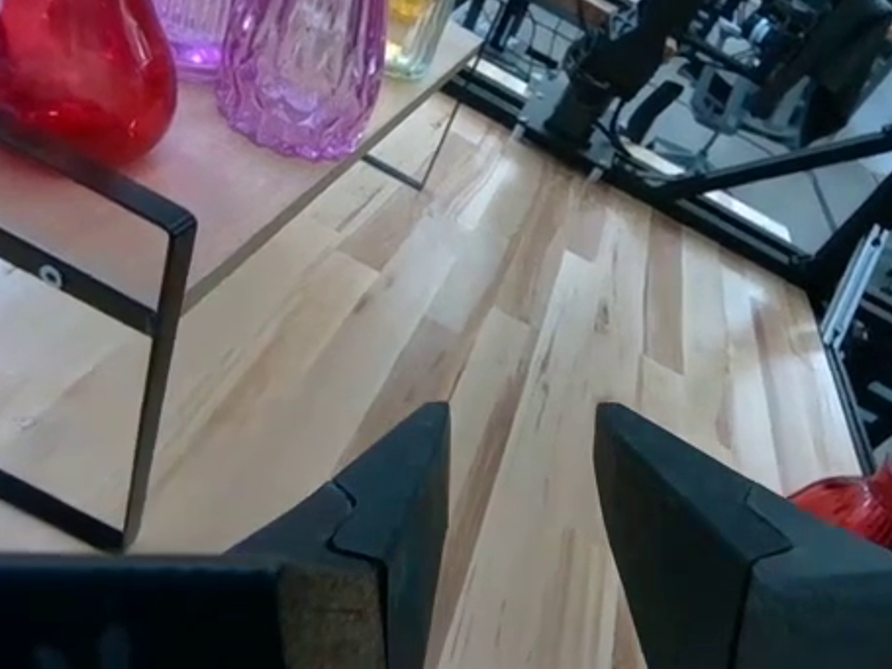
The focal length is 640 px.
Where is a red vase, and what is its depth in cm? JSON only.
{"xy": [51, 48], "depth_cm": 19.6}
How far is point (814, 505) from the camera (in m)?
0.409
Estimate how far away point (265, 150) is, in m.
0.271
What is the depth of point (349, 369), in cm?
39.9
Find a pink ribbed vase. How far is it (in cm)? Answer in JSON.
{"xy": [304, 38], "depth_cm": 25.6}
